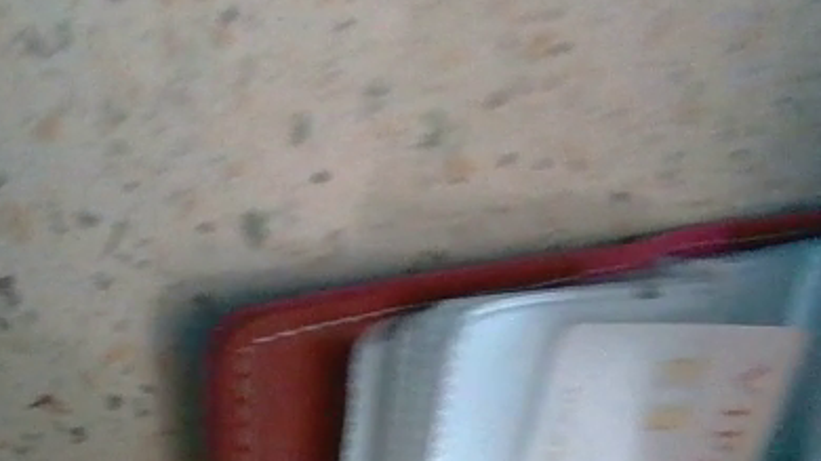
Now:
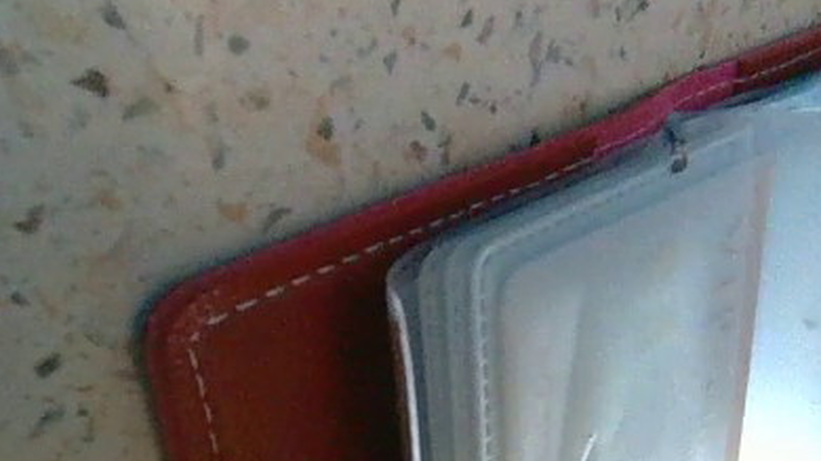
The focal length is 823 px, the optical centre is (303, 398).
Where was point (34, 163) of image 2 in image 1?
[714, 179]
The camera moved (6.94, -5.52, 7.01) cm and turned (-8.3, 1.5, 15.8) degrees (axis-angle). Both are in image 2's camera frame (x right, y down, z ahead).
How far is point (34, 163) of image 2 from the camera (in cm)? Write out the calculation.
Same point in image 1: (714, 179)
Lens distortion: small
With the camera's turn undone = (714, 179) rotated by (8.3, -1.5, -15.8) degrees = (616, -58)
Shift in x = 616 - 34 = 582 px
Pixels from centre = 616 - 303 = 313 px
Depth = (focal length * move right - pixels from centre * move ahead) / shift = (823 * 6.94 - 313 * 7.01) / 582 = (5711.62 - 2194.13) / 582 = 3517.49 / 582 = 6.0 cm
